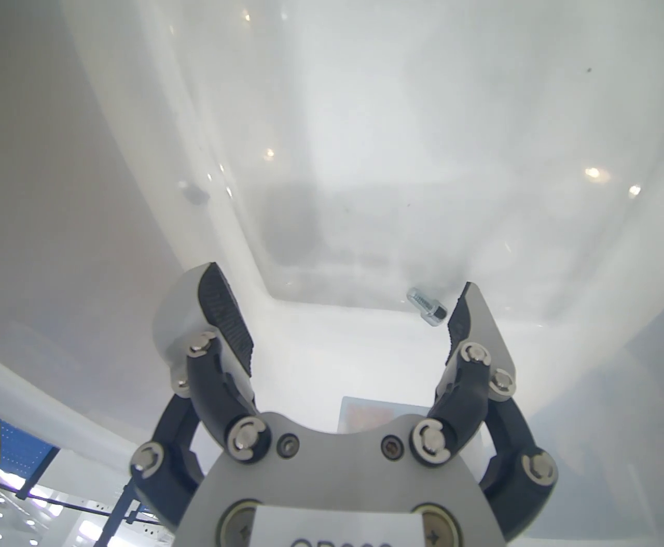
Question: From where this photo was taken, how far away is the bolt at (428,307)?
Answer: 14.8 cm.

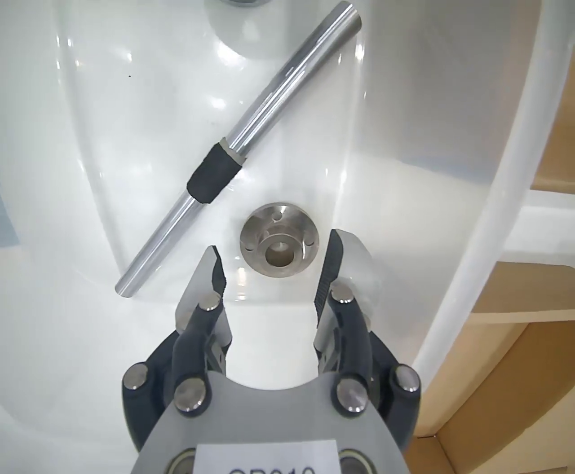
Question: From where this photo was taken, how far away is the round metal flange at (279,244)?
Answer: 16.2 cm.

